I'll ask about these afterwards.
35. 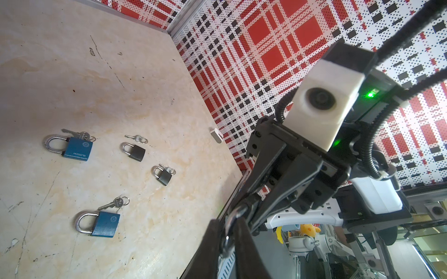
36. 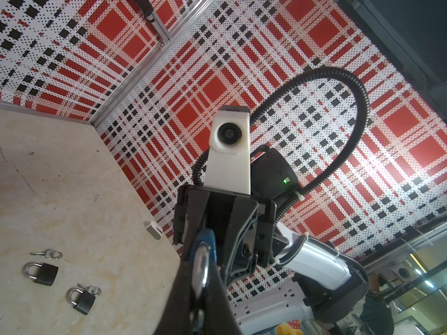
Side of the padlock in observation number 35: left.
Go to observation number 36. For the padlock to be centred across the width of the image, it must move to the right.
